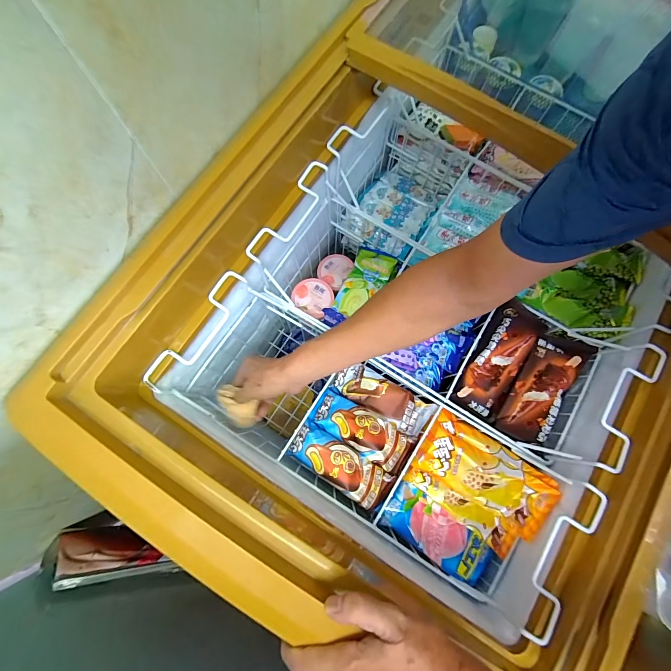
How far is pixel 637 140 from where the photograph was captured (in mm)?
203

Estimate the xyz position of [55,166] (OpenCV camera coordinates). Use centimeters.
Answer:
(-23.0, -13.9, 27.0)

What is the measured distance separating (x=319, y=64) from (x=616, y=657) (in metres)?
0.768

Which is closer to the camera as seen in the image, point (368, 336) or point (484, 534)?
point (368, 336)

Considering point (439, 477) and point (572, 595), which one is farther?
point (439, 477)

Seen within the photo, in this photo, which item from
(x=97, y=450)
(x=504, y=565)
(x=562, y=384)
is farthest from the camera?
(x=562, y=384)

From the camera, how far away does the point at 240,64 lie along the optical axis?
0.375 meters

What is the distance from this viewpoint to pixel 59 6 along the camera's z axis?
21.8cm

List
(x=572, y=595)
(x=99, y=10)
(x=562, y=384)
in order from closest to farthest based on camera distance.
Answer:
1. (x=99, y=10)
2. (x=572, y=595)
3. (x=562, y=384)

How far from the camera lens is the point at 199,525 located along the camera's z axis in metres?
0.305

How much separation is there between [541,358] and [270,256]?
47.8 centimetres

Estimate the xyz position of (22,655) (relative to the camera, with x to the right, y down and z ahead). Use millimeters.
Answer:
(-383, 391, 402)

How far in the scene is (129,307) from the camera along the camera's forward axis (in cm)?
36.8

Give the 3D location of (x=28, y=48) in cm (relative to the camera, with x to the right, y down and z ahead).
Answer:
(-20.3, -19.1, 21.8)

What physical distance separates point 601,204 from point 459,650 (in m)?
0.373

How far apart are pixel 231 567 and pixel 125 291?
0.303m

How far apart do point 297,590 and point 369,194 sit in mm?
700

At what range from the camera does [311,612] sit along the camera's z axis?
0.981 ft

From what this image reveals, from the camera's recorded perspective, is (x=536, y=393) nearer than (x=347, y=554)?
No

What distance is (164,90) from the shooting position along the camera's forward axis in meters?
0.321

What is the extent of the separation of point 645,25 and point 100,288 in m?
1.103

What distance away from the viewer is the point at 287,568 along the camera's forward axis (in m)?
0.316

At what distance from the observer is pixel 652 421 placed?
0.419 metres
